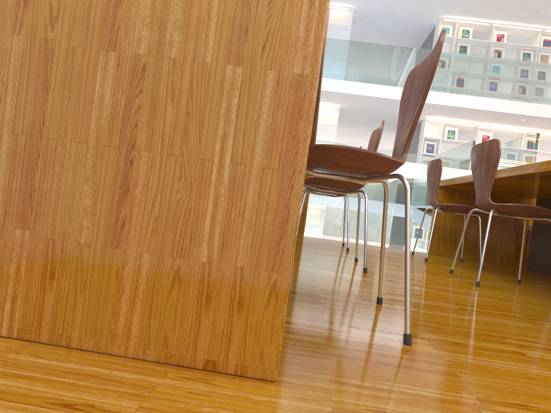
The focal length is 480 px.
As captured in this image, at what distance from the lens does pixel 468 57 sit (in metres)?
8.50

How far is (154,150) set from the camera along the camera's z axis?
71cm

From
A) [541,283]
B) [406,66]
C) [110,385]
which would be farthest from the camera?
[406,66]

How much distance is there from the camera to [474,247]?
153 inches

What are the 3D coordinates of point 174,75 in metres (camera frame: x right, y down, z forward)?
(-0.15, -0.19, 0.71)

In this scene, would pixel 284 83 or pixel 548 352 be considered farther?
pixel 548 352

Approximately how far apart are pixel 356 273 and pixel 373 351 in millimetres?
1119

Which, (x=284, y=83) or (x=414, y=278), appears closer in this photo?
(x=284, y=83)

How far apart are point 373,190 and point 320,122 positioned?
605 centimetres

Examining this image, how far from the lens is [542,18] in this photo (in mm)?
8971

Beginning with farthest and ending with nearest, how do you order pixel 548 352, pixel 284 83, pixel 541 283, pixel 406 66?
pixel 406 66, pixel 541 283, pixel 548 352, pixel 284 83

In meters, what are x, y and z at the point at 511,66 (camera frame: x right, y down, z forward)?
(4.18, -2.48, 8.45)

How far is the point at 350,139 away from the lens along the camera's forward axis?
45.4 feet

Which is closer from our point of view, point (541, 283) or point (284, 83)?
point (284, 83)

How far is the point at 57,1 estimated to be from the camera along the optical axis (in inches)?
28.4

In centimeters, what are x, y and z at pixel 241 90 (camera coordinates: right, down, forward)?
(-5, -17, 70)

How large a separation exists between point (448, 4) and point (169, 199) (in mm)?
9670

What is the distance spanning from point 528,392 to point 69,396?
2.39 ft

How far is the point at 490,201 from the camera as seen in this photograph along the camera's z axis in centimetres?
228

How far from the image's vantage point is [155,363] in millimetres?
712

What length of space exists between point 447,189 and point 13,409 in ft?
12.5

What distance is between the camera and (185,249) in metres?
0.71

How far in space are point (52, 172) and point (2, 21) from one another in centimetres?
24
